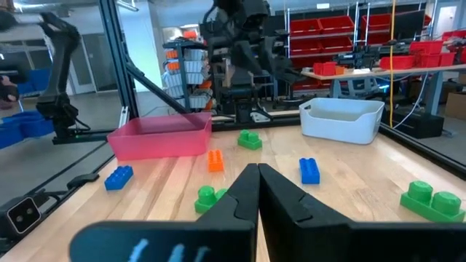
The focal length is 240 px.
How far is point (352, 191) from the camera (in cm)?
39.4
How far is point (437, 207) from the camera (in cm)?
30.8
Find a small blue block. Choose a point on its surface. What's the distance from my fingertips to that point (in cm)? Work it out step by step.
Where the fingertips would meet: pixel (257, 171), depth: about 10.9 cm
Small blue block: pixel (308, 164), depth: about 45.7 cm
Ahead = object depth - fingertip depth = 45.7 - 10.9 = 34.8 cm
Right of the fingertips: about 13.4 cm
Down from the fingertips: about 4.4 cm
Straight-line distance = sqrt(ahead^2 + right^2 + down^2) = sqrt(34.8^2 + 13.4^2 + 4.4^2) = 37.5 cm
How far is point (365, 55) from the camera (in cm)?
257.0
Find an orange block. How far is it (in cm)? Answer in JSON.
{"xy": [215, 157], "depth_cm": 52.4}
